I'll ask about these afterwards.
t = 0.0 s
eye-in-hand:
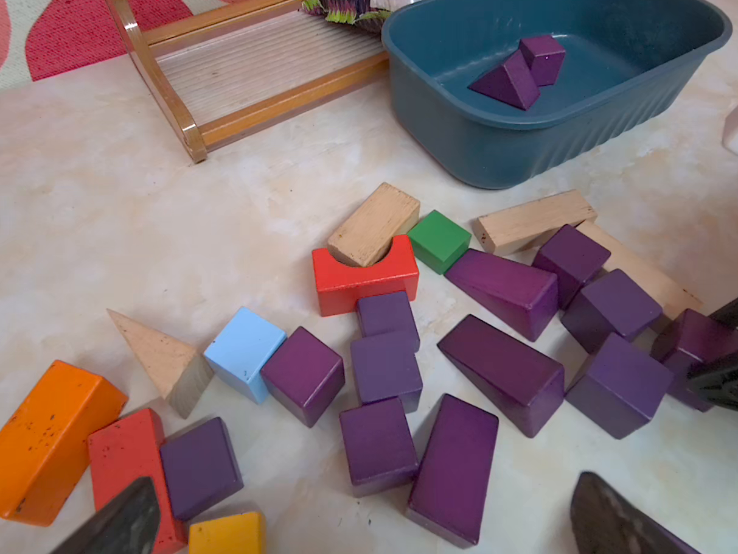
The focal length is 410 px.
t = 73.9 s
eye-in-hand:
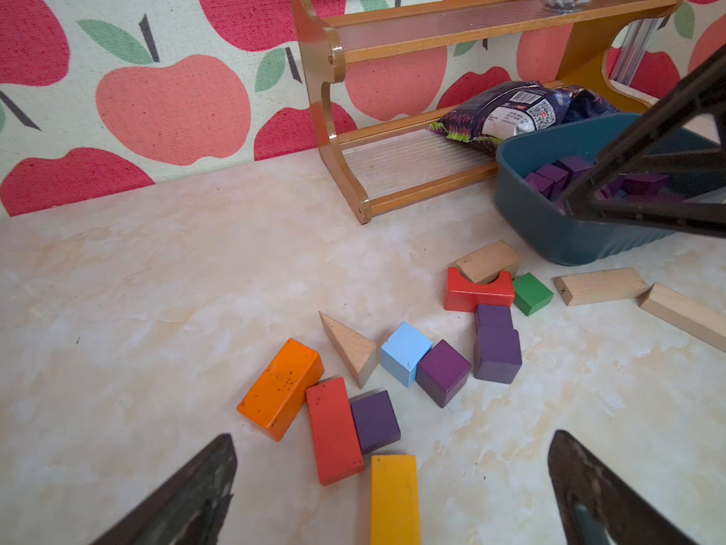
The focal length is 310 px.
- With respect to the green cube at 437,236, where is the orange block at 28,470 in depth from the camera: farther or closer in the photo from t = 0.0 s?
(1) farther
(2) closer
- (2) closer
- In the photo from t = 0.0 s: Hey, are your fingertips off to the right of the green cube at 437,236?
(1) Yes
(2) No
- (2) No
